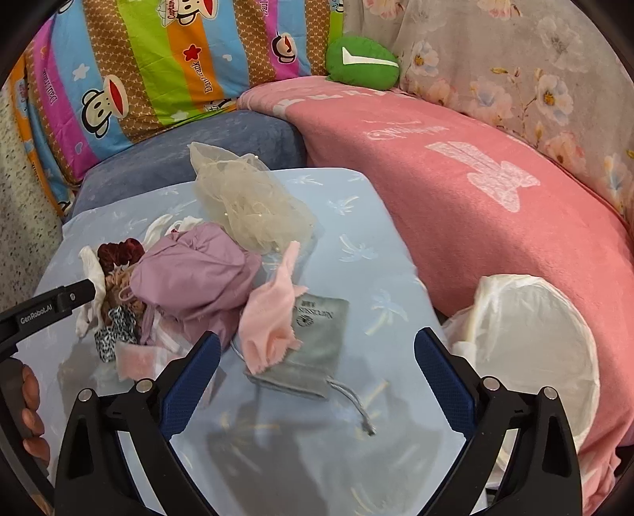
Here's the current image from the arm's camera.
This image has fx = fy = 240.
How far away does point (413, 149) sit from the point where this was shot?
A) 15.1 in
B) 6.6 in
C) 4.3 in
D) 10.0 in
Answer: A) 15.1 in
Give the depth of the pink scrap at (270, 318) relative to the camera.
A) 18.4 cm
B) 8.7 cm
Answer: A) 18.4 cm
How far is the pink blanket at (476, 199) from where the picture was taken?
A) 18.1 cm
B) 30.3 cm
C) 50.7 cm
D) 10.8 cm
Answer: B) 30.3 cm
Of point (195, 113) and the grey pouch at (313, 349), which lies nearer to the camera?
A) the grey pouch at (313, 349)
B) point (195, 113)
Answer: A) the grey pouch at (313, 349)
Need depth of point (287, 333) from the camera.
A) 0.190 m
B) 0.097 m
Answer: A) 0.190 m
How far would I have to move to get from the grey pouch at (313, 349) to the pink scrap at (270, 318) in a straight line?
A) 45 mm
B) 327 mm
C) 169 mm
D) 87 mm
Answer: A) 45 mm
